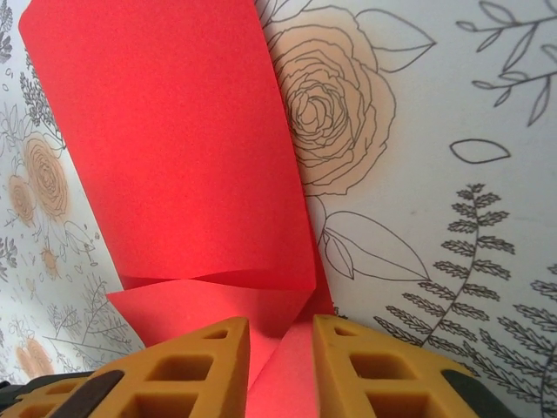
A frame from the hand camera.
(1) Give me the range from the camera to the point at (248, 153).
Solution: About 0.090 metres.
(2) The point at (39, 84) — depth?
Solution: About 0.144 metres.
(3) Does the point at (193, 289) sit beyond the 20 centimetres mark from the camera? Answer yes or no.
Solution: No.
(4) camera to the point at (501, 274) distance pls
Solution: About 0.064 metres.
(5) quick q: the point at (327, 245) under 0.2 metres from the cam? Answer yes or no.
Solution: Yes.
